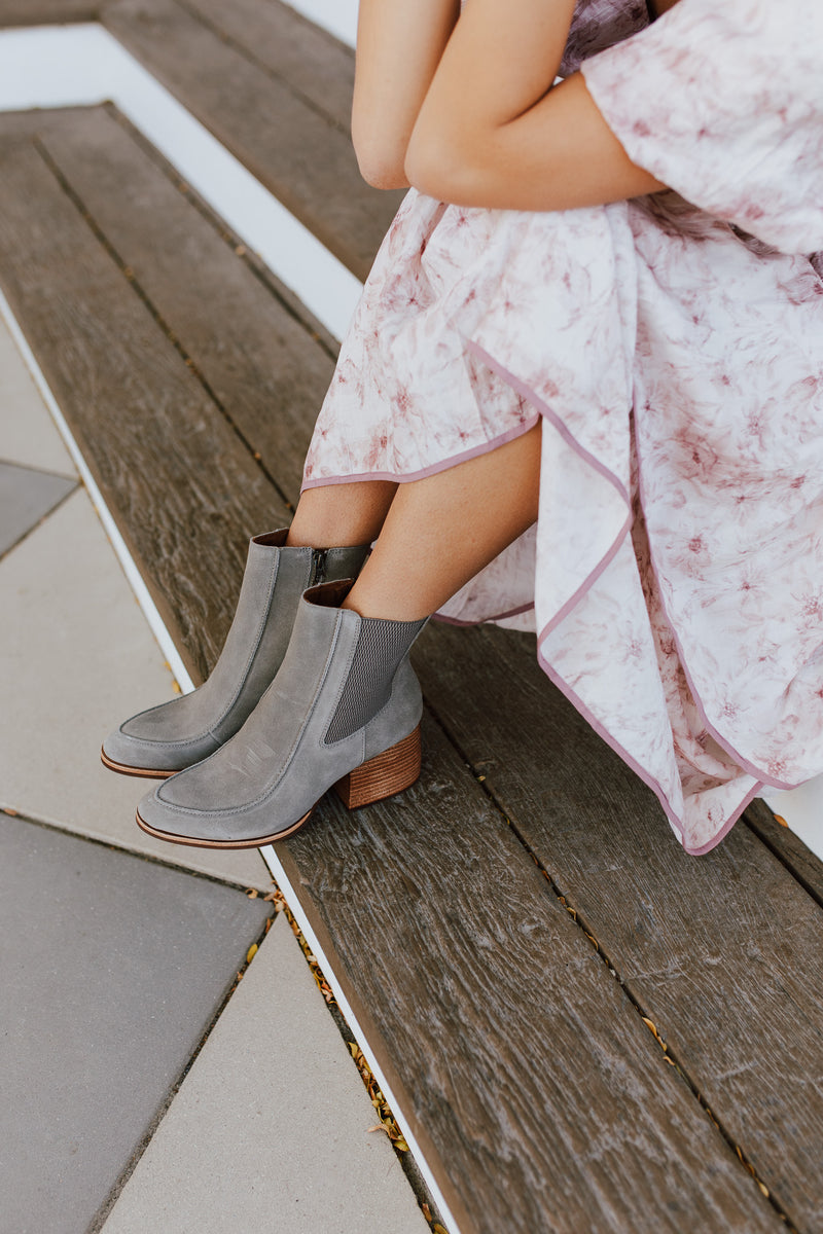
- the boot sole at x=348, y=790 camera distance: 1.311 m.
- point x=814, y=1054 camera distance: 1.170 m.
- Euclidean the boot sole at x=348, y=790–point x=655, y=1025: 0.330 m.
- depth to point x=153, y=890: 1.391 m.
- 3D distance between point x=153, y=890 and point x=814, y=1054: 0.608 m.
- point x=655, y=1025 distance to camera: 1.182 m.
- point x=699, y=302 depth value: 1.106 m.
